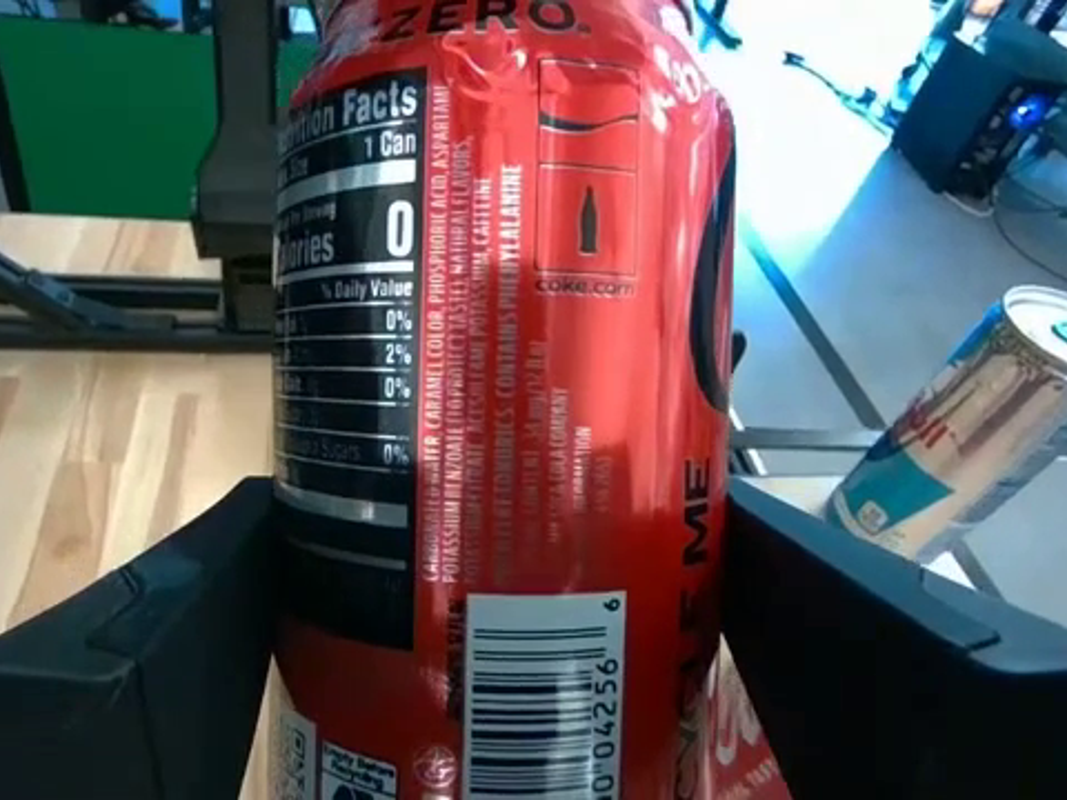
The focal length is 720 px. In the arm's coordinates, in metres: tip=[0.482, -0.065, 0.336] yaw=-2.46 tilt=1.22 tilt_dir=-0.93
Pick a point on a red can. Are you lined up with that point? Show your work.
Red can: pixel (505, 178)
Where the gripper would land if it went straight down: (514, 515)
Error right in the picture ≈ -0.010 m
Error up in the picture ≈ 0.003 m
Picture right, in the arm's axes = (cos(yaw), sin(yaw)) = (cos(-2.46), sin(-2.46)) = (-0.777, -0.630)
Picture up, in the arm's axes = (-sin(yaw), cos(yaw)) = (0.630, -0.777)
Move = error right × picture right + error up × picture up = -0.010 × (-0.777, -0.630) + 0.003 × (0.630, -0.777) = (0.010, 0.004) m
Target = tip + move = (0.482, -0.065) + (0.010, 0.004) = (0.492, -0.061) m
Length of the move = √(0.010² + 0.004²) = 0.011 m
Lined up (within 0.02 m)? 0.011 < 0.02, so yes
